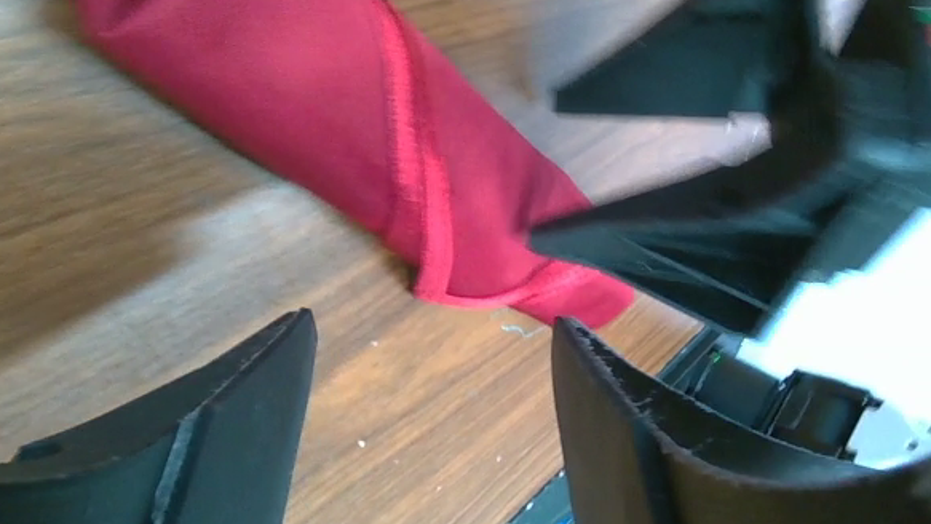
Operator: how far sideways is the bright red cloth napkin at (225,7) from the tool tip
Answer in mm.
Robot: 37 left
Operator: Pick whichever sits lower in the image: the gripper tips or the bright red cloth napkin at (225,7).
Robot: the gripper tips
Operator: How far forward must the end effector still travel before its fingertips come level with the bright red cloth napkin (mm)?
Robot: 29
